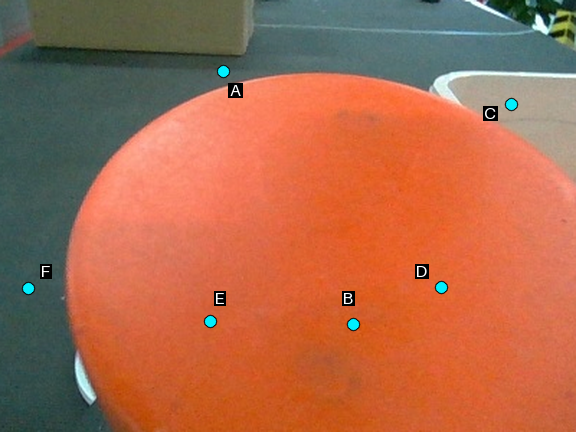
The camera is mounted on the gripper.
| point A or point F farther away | point A |
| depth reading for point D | 6 cm |
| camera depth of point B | 6 cm |
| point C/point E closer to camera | point E |
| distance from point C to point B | 56 cm |
